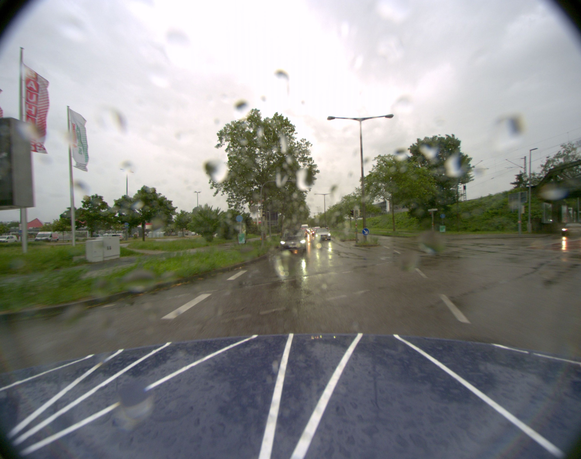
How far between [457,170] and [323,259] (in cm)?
3614

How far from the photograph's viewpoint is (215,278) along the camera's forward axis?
7599 millimetres

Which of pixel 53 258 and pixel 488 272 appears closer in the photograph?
pixel 488 272

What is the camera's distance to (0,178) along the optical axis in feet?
21.4

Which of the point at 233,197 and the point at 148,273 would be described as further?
the point at 233,197

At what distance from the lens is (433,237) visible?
24.4m

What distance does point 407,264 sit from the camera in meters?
8.92

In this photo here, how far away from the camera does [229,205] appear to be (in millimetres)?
21045

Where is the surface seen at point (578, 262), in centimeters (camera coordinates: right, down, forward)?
(1120, 120, 796)

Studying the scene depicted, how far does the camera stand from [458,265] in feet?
27.3

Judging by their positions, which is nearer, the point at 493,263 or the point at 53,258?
the point at 493,263

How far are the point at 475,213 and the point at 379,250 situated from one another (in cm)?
3229

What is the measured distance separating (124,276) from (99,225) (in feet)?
115

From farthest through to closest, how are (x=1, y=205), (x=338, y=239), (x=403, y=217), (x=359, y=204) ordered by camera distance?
(x=403, y=217), (x=359, y=204), (x=338, y=239), (x=1, y=205)

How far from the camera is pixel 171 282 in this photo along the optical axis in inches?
250

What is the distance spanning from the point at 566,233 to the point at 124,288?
1464 inches

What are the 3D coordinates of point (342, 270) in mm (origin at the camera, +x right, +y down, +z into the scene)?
(2017, 1534, 8103)

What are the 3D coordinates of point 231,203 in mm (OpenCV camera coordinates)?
(-6062, -2824, 20616)

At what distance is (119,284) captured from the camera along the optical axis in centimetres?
541

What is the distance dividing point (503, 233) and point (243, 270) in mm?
32330

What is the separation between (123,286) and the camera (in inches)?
211

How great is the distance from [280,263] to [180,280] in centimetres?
490

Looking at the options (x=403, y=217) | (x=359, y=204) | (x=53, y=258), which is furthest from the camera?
(x=403, y=217)
